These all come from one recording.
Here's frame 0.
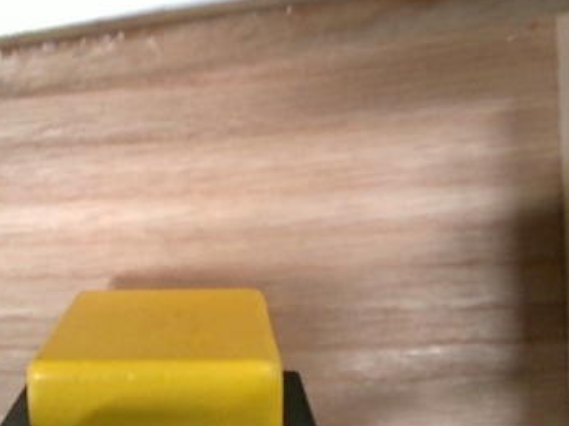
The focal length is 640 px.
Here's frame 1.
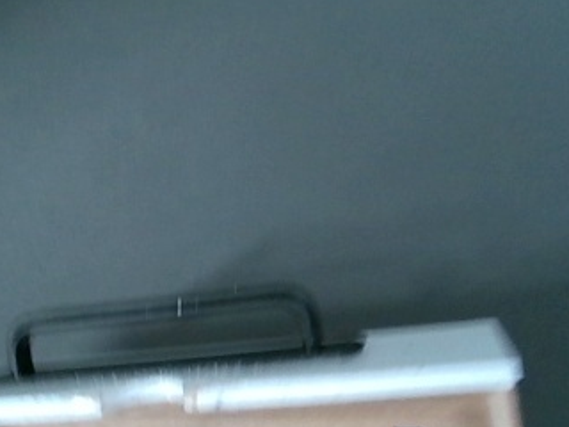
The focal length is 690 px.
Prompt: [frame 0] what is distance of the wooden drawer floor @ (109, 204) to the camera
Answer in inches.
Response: About 6.7 in.

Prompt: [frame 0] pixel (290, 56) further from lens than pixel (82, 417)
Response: Yes.

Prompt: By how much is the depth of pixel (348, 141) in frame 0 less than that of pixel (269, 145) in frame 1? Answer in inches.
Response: 11.4 in.

